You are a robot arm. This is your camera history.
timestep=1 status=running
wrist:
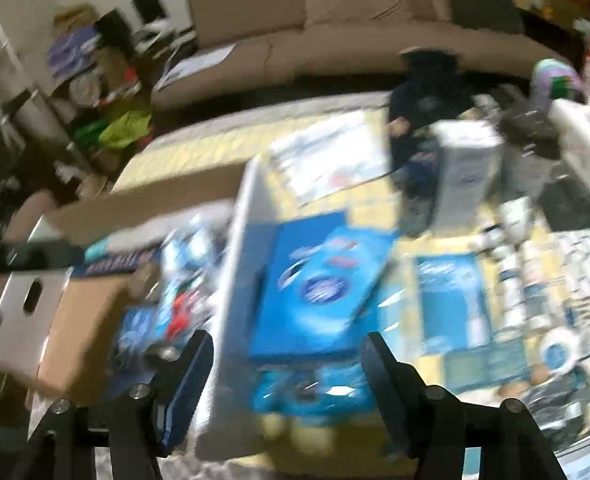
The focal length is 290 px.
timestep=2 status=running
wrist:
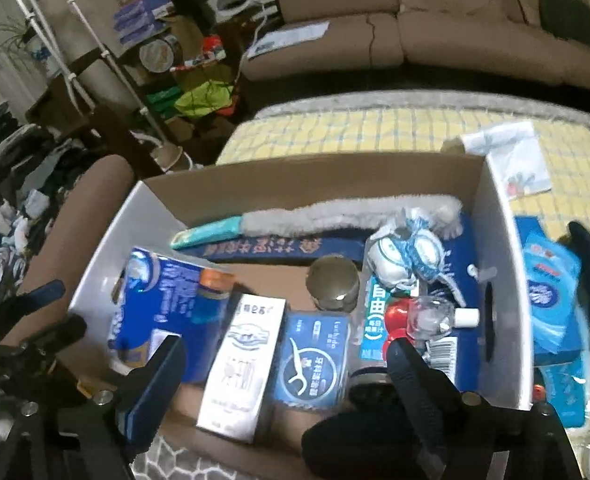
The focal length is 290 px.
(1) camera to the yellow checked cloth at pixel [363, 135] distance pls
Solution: Maybe 0.42 m.
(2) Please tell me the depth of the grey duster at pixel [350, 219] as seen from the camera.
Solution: Its depth is about 0.27 m.
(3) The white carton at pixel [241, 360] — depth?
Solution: The depth is 0.23 m.
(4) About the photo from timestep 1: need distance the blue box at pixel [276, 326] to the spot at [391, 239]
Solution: Best guess: 0.12 m.
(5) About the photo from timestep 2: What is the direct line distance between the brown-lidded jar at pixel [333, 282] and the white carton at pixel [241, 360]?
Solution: Straight line: 0.10 m.
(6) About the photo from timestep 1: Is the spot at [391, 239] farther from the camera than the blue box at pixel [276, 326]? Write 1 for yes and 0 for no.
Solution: 1
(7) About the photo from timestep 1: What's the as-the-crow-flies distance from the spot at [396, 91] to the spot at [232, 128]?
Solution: I get 0.37 m.
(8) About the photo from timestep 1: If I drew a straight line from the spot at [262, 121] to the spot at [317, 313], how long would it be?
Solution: 0.44 m or so.
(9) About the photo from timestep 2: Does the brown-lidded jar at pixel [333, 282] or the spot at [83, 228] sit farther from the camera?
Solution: The spot at [83, 228].
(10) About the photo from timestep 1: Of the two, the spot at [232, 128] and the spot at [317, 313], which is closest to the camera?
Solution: The spot at [317, 313] is the nearer one.
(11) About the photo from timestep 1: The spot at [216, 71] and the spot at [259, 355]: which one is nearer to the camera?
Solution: Closer: the spot at [259, 355]
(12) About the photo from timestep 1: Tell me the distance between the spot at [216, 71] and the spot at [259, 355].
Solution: Close to 1.05 m.
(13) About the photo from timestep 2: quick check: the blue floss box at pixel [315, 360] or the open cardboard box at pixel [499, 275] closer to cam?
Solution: I'd say the open cardboard box.
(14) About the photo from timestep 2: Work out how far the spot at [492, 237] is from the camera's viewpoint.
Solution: It's about 0.19 m away.
